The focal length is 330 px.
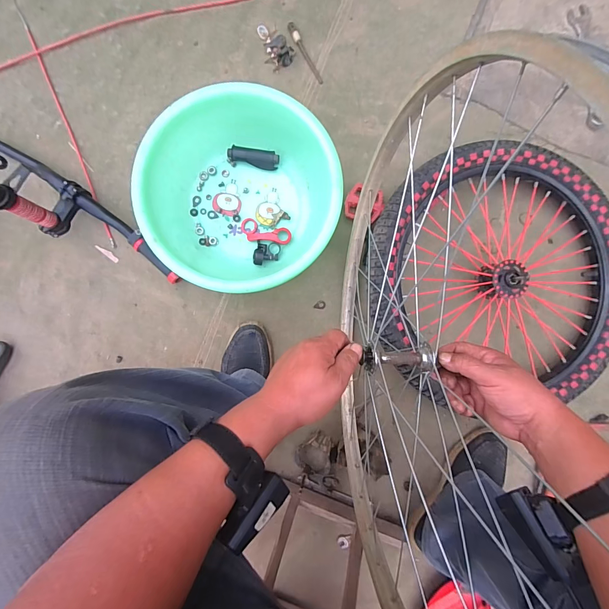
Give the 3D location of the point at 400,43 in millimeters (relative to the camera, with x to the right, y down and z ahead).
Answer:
(195, -532, 675)

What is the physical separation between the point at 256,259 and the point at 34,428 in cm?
46.0

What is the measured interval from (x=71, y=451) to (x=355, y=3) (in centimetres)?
89.5

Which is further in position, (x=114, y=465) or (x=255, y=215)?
(x=255, y=215)

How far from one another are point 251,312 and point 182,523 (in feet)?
1.56

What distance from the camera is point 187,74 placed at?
68.8cm

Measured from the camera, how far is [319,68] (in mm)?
686

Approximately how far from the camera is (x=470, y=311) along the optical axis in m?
0.64

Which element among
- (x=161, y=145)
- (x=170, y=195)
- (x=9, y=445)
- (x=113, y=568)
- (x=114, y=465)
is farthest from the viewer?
(x=170, y=195)

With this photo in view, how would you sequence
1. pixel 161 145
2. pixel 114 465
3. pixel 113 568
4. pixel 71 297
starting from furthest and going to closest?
pixel 71 297, pixel 161 145, pixel 114 465, pixel 113 568

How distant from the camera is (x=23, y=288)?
70.2 centimetres

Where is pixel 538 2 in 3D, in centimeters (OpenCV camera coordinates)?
(46.8, -60.4, 66.3)

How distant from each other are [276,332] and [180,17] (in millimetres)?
688

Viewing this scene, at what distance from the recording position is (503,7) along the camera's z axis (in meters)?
0.67

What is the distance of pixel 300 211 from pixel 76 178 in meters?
0.47

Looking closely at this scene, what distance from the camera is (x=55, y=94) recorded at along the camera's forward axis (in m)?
0.70

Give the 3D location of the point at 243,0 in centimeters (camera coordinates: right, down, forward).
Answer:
(-12.7, -62.5, 68.2)

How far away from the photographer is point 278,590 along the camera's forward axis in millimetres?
679

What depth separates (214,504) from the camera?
255mm

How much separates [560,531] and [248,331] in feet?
1.71

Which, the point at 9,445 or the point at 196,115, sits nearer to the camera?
the point at 9,445

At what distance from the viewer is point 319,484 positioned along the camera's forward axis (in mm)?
667

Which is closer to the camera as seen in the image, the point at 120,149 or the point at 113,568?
the point at 113,568
